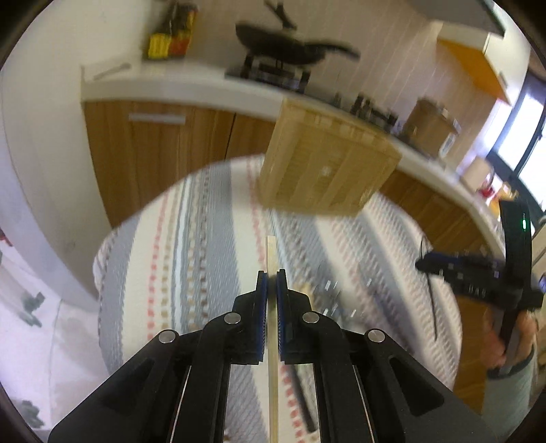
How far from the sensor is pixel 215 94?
0.341m

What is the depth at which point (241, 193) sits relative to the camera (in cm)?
30.4

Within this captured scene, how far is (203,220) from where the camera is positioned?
252 millimetres

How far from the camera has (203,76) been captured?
0.350 meters

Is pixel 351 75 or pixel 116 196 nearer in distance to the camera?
pixel 116 196

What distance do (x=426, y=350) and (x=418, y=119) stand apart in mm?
944

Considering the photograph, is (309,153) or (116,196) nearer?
(309,153)

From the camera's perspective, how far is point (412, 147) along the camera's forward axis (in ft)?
1.963

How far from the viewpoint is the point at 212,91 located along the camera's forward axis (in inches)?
13.12

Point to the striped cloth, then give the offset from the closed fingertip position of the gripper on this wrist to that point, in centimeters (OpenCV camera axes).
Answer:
(190, 245), offset (-9.2, -1.2, 9.4)

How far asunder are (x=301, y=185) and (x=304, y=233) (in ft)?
0.220

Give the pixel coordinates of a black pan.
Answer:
(283, 44)

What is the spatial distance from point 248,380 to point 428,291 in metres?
0.335

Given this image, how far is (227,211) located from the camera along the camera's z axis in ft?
0.897

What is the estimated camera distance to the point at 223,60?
0.670m

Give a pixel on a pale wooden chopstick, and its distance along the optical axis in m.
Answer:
(271, 252), 0.139 m

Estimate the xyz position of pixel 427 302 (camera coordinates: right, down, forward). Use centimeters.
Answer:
(26.8, 13.4, 27.3)

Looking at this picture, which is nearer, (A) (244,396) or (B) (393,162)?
(A) (244,396)

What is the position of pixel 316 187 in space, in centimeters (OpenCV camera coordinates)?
(6.0, -5.3, 27.8)

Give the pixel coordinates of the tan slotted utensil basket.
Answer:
(324,170)

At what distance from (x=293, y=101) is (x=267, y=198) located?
14.0cm
